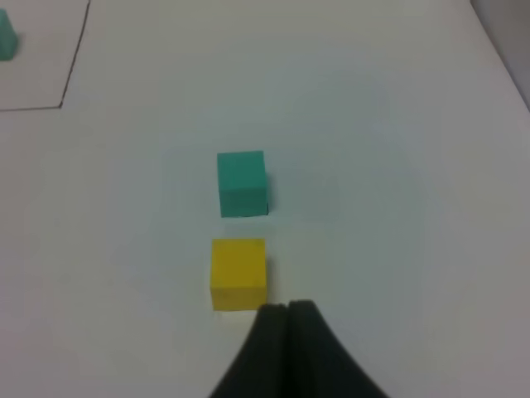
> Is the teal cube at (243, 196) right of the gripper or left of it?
left
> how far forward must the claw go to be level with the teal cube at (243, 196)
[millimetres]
289 mm
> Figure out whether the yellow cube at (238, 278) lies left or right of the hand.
left
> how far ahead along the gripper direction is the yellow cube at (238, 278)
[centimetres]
21.2 cm
